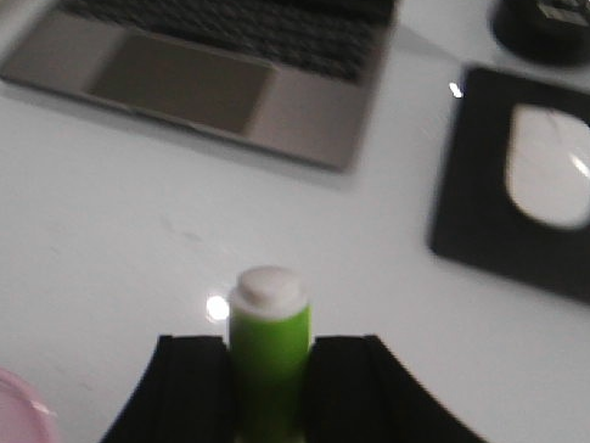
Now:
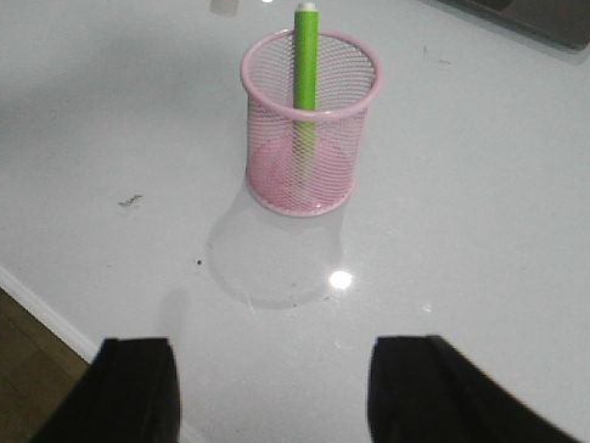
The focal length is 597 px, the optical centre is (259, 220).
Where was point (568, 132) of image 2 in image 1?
[358, 305]
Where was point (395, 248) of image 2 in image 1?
out of view
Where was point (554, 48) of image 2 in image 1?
[317, 170]
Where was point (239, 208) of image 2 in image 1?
out of view
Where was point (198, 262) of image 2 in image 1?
out of view
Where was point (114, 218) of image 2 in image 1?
out of view
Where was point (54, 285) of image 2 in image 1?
out of view
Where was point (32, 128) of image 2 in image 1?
out of view
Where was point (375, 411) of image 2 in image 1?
on the gripper
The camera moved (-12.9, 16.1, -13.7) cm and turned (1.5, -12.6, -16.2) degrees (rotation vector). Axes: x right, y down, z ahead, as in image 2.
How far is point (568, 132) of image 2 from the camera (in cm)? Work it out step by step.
Same point in image 1: (358, 305)
Lens distortion: small
With the camera's turn undone = (358, 305) rotated by (-1.5, 12.6, 16.2) degrees = (467, 371)
Shift in y = 371 - 132 = 239 px
Pixels from centre = 371 - 220 = 151 px
Depth = (focal length · move down - pixels from centre · move ahead) / shift = (597 · 16.1 - 151 · (-13.7)) / 239 = (9611.7 - (-2068.7)) / 239 = 11680.4 / 239 = 48.9 cm
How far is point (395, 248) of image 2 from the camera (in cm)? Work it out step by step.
Same point in image 1: out of view, so can't triangulate
Depth by eye ≈ 41.4 cm
